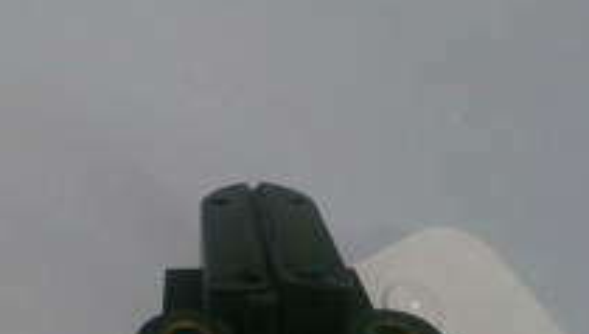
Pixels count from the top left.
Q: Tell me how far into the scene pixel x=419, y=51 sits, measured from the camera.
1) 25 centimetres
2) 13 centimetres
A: 1)
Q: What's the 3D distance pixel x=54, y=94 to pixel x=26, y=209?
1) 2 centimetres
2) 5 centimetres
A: 2)
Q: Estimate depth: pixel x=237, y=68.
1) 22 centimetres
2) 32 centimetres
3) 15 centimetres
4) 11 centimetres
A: 1)
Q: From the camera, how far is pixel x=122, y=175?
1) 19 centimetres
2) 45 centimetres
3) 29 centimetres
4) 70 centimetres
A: 1)
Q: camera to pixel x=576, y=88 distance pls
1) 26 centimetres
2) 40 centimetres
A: 1)
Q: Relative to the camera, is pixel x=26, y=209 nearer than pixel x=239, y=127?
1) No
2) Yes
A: 2)
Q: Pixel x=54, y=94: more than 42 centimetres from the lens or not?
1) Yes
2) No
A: 2)
